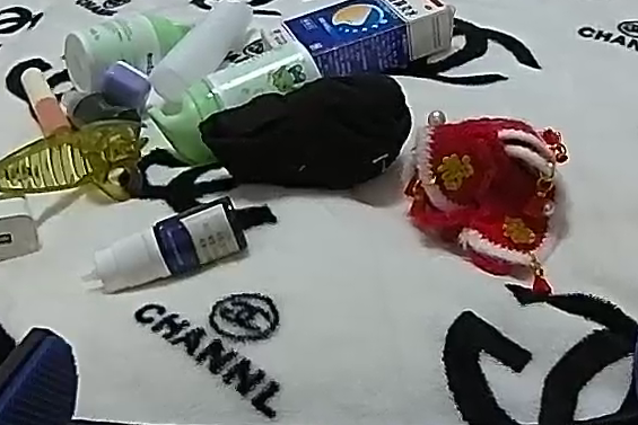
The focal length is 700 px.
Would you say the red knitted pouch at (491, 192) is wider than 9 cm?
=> no
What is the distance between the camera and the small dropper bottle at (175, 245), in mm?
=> Somewhere near 271 mm.
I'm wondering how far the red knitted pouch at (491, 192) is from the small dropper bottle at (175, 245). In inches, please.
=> The distance is about 5.3 in.
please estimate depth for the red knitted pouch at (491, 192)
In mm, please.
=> Looks like 293 mm.
